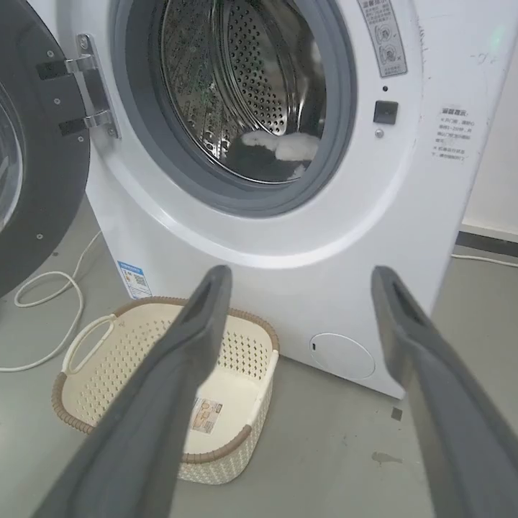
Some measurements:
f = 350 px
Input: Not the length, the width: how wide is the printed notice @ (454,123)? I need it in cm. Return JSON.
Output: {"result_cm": 3.1}
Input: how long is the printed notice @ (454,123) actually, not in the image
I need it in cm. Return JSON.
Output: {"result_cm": 4.7}
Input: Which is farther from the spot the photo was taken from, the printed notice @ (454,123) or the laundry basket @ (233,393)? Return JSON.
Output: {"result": "laundry basket"}
